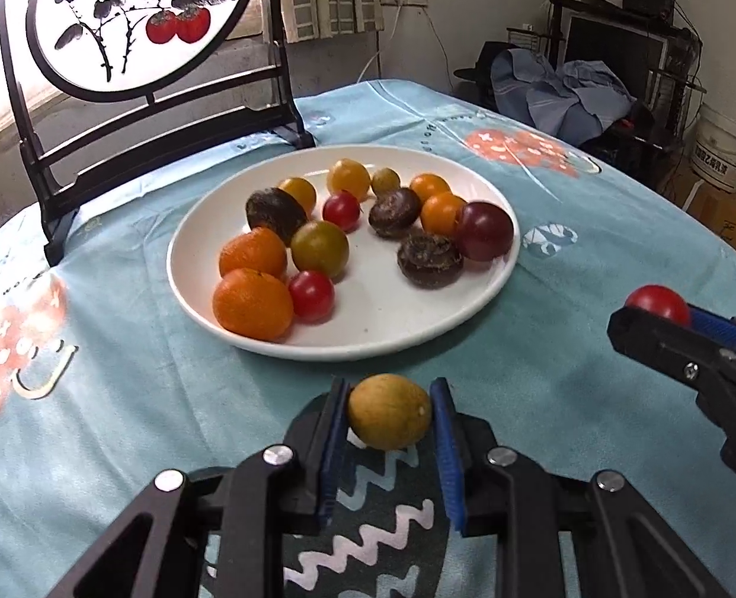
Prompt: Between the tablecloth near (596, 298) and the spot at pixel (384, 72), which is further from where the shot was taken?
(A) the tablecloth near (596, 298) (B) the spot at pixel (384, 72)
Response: (B) the spot at pixel (384, 72)

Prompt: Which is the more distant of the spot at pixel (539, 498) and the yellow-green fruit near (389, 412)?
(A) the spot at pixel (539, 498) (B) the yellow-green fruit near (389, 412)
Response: (B) the yellow-green fruit near (389, 412)

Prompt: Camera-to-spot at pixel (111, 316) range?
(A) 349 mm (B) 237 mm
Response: (B) 237 mm

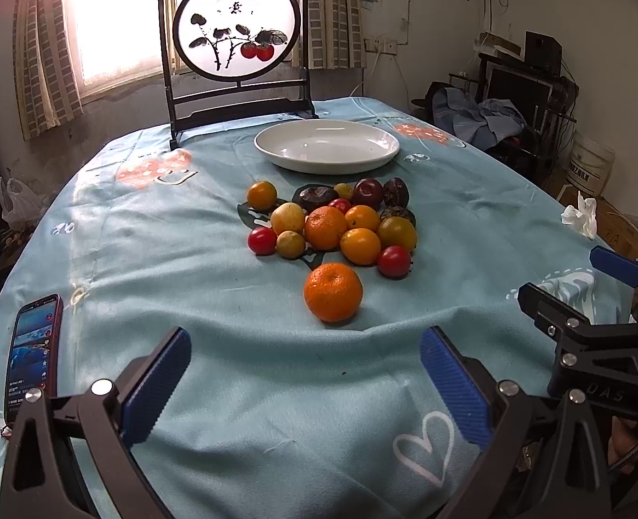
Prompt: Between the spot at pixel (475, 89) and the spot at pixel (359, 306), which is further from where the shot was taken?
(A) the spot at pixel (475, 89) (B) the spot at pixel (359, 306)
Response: (A) the spot at pixel (475, 89)

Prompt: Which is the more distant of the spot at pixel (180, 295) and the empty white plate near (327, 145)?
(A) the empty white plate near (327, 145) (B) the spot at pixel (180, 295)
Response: (A) the empty white plate near (327, 145)

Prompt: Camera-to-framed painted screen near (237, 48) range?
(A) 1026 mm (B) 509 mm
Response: (B) 509 mm

